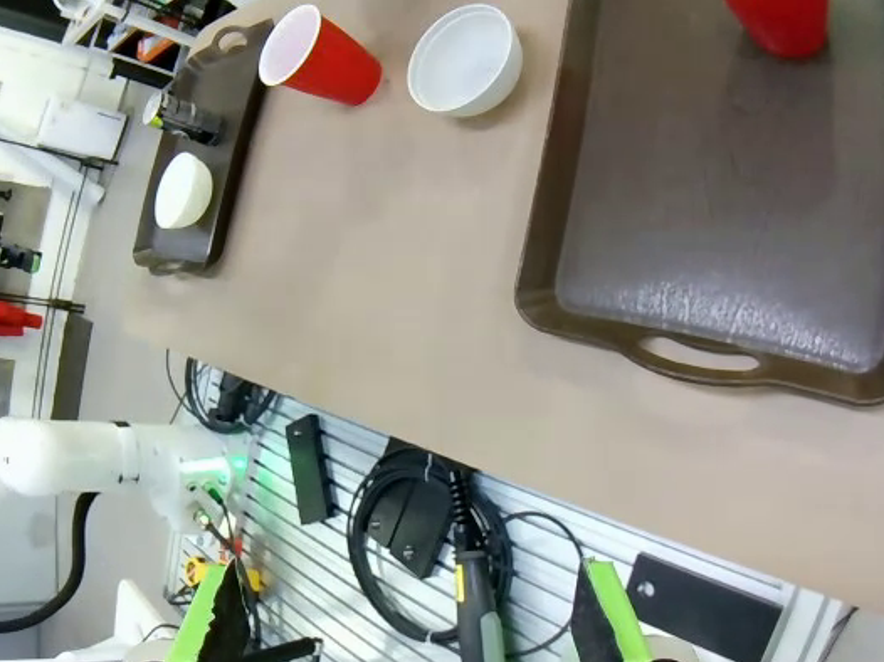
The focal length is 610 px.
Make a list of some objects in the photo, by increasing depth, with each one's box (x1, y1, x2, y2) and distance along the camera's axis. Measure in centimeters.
white bowl: [408, 3, 523, 118], 51.9 cm
red cup: [259, 5, 381, 106], 52.0 cm
black pepper grinder: [143, 91, 225, 146], 72.4 cm
white bowl: [155, 153, 213, 229], 76.1 cm
small dark brown tray: [133, 20, 274, 276], 83.0 cm

